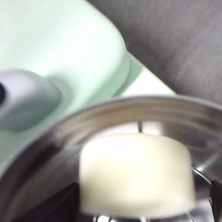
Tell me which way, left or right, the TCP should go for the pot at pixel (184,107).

right

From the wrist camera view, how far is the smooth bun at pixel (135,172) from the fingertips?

approximately 1.9 cm

